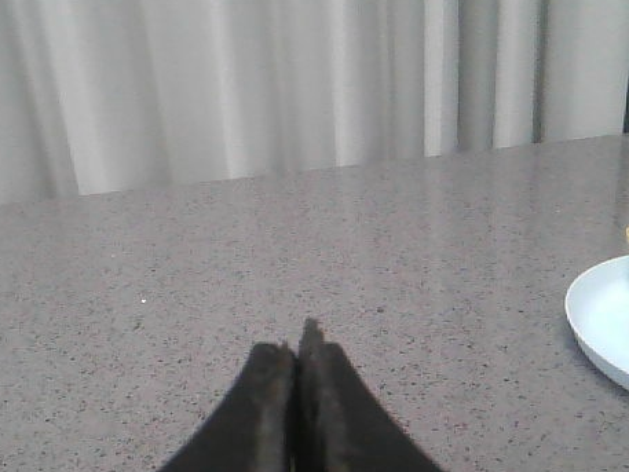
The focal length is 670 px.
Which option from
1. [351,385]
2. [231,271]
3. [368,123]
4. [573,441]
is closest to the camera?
[351,385]

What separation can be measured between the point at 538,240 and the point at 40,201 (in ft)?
1.802

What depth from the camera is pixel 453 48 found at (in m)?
0.774

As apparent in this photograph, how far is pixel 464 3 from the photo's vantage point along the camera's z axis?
766 millimetres

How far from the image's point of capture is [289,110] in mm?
797

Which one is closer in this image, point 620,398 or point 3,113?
point 620,398

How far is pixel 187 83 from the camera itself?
76.4 cm

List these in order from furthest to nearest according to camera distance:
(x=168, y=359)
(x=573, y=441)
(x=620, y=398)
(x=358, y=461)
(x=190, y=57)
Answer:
(x=190, y=57)
(x=168, y=359)
(x=620, y=398)
(x=573, y=441)
(x=358, y=461)

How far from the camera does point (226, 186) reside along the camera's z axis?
774mm

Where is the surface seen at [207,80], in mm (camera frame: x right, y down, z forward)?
(-121, -175, 759)

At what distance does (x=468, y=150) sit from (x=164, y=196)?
1.203ft

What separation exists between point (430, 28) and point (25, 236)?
19.24 inches

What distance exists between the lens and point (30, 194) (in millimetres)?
795

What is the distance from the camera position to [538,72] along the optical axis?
818mm

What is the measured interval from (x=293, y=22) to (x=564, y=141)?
0.353 m

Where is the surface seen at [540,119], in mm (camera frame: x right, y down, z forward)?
(279, -145, 845)

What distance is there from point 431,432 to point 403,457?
307 mm

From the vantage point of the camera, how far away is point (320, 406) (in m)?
0.095

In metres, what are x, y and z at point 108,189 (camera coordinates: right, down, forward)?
(-0.241, -0.055, 0.783)

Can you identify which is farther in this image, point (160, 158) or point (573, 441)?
point (160, 158)

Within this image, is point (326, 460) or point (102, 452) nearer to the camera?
point (326, 460)

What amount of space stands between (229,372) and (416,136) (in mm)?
466

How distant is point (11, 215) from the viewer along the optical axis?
745mm
